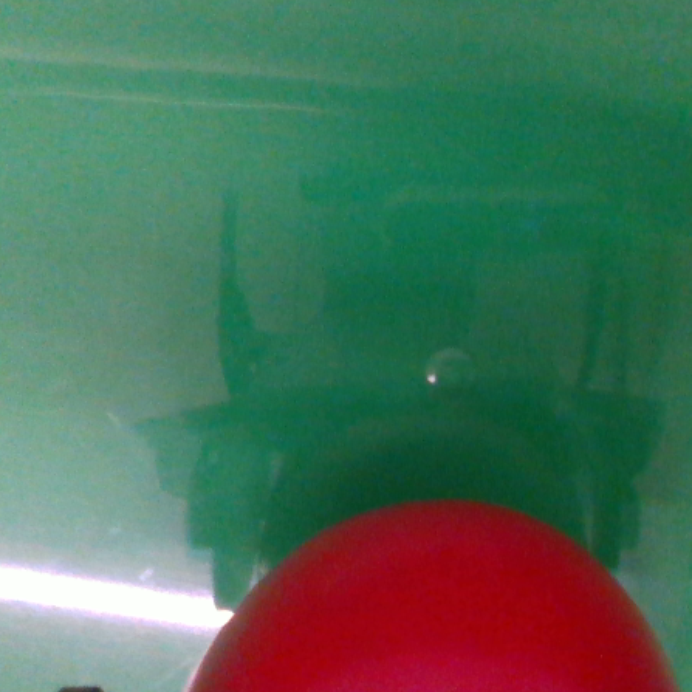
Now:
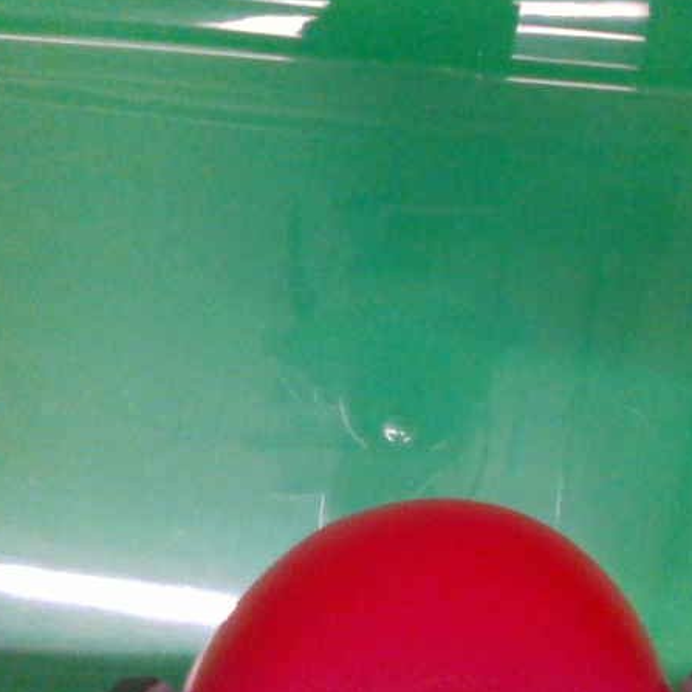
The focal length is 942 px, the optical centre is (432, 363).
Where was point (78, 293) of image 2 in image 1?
out of view
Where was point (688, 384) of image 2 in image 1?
out of view
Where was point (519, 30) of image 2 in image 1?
out of view
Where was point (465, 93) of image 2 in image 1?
out of view
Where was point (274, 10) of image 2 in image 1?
out of view
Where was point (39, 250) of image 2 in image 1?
out of view
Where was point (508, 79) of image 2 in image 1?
out of view
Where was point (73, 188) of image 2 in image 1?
out of view
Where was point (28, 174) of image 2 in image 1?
out of view
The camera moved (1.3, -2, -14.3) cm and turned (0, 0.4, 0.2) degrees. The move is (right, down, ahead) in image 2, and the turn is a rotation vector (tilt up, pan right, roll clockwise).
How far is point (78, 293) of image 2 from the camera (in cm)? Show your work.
Match in image 1: out of view, so can't triangulate
Estimated depth ~ 29.9 cm
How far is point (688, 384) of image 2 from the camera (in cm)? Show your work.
Match in image 1: out of view, so can't triangulate
Estimated depth ~ 31.3 cm
